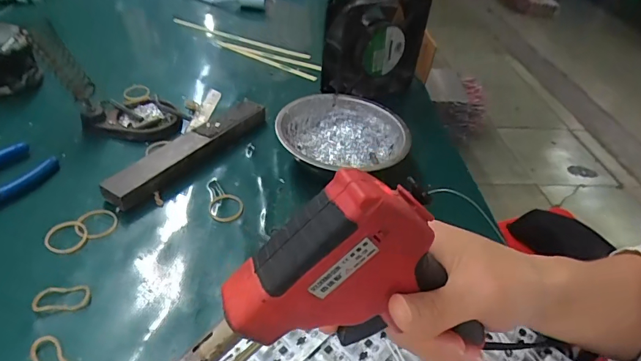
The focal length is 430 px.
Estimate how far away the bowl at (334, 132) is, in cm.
44.5
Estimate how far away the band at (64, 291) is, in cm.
29.0
